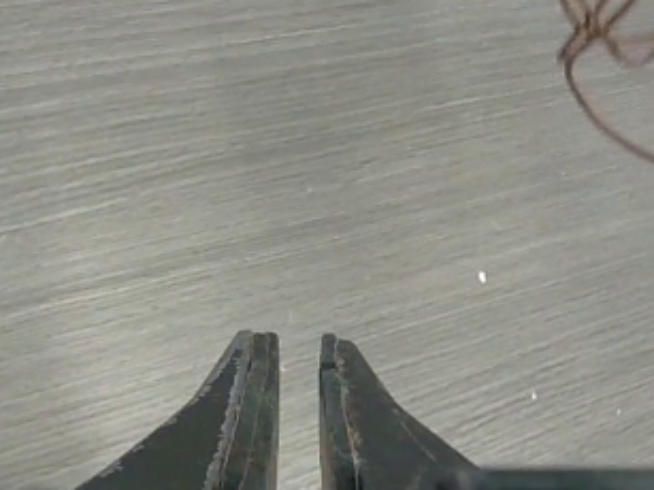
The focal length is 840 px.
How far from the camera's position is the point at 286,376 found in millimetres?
363

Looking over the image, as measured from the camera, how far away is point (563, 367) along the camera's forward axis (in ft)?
1.357

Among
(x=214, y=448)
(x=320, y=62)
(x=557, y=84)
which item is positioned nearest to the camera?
(x=214, y=448)

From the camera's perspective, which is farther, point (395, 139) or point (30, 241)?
point (395, 139)

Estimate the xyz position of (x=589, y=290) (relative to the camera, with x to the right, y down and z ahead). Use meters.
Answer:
(0.135, 0.024, 0.433)

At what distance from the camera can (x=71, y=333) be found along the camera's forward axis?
33.7 centimetres

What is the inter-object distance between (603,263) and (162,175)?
233 millimetres

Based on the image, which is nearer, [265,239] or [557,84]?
[265,239]

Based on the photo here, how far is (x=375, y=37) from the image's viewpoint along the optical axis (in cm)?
43.3

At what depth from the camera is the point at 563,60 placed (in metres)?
0.474

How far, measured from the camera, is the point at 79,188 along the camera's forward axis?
356mm

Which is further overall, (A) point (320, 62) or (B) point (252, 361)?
(A) point (320, 62)

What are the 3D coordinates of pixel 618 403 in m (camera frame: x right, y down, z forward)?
(0.146, 0.080, 0.419)

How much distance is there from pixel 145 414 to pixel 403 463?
266 millimetres

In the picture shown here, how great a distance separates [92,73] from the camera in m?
0.373

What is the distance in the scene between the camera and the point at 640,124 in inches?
18.91

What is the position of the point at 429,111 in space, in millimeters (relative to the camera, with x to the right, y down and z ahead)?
(52, -68, 431)

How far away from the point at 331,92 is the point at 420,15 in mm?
75

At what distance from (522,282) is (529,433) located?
0.245ft

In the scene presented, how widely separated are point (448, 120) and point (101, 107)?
0.174 metres

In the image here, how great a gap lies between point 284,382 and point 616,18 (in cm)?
30.4

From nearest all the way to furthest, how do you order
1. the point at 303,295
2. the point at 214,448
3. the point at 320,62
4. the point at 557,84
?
the point at 214,448 < the point at 303,295 < the point at 320,62 < the point at 557,84

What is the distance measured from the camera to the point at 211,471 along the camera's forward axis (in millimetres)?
86
